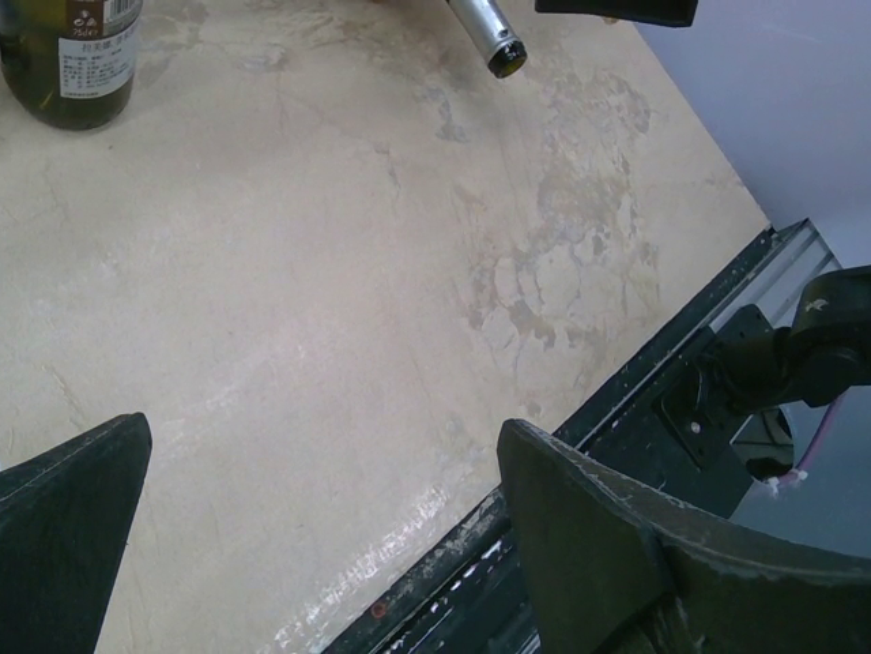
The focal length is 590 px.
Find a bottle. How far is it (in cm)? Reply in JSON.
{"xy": [70, 40], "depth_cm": 29.4}
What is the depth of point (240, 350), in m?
0.369
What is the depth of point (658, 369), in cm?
51.7
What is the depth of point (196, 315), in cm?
36.5
